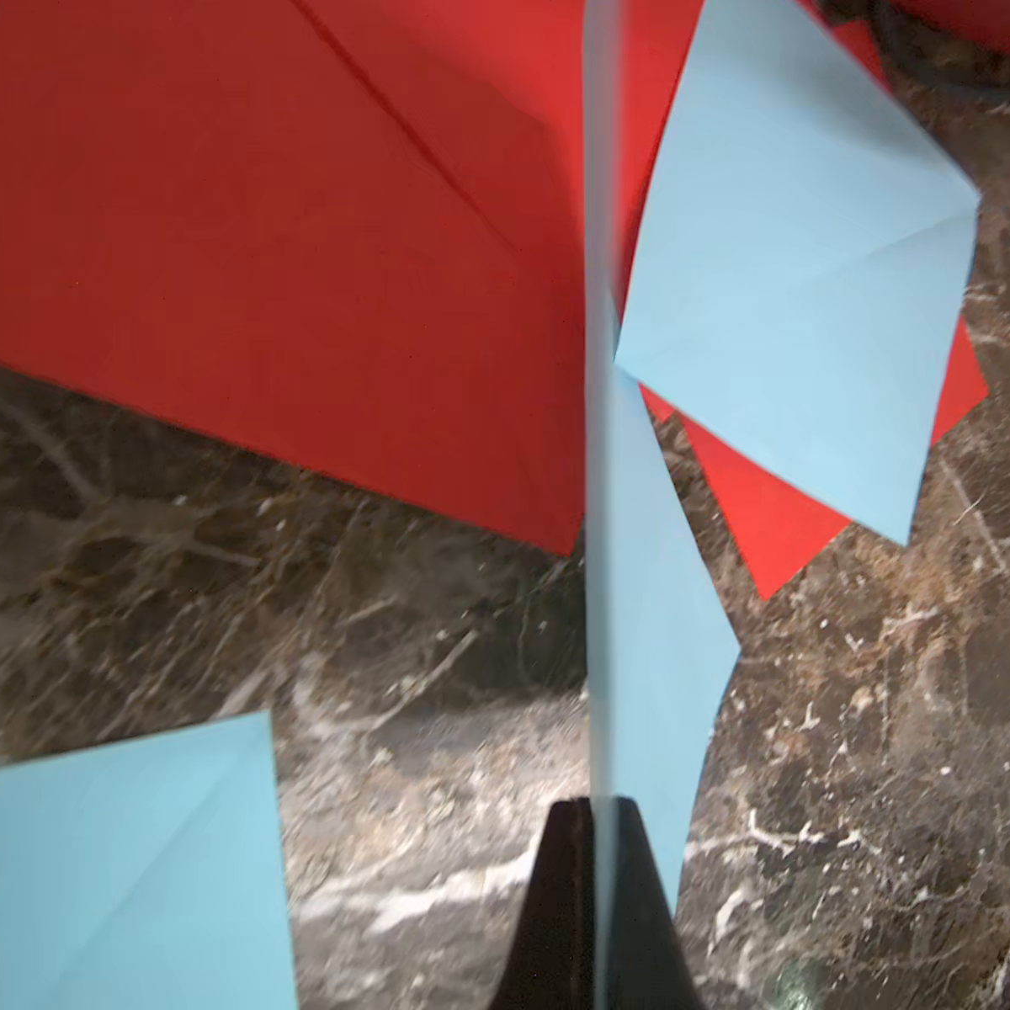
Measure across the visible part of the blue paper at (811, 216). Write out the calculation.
Physical span ≈ 18.7 cm
Edges: (756, 462), (849, 53)
Span in pixels = √((849 − 756)² + (462 − 53)²) = 419 px
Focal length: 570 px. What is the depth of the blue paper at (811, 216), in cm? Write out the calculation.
Depth = focal length × physical span / span in pixels = 570 × 18.7 / 419 = 25.4 cm
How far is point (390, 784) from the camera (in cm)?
17.7
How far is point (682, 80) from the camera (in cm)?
22.1
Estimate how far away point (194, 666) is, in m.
0.15
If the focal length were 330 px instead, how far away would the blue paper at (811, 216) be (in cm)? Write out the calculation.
Depth = focal length × physical span / span in pixels = 330 × 18.7 / 419 = 14.7 cm
